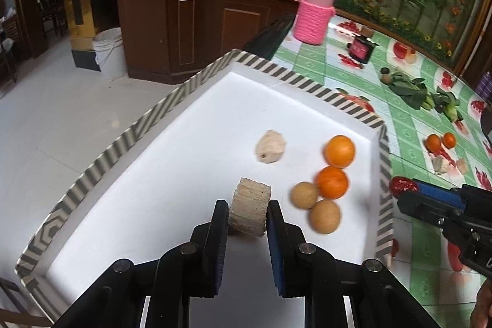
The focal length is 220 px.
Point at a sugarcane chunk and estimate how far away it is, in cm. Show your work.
Pixel: (249, 208)
Edge pixels: (231, 204), (266, 209)
Span in the image = √((266 − 231)² + (209 − 204)²) = 35 px
Actual span ≈ 1.8 cm
Distance from the camera = focal length × actual span ÷ span in the image = 220 × 1.8 ÷ 35 = 11.3 cm
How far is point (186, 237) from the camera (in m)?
0.149
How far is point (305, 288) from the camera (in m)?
0.068
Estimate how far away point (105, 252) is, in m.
0.125
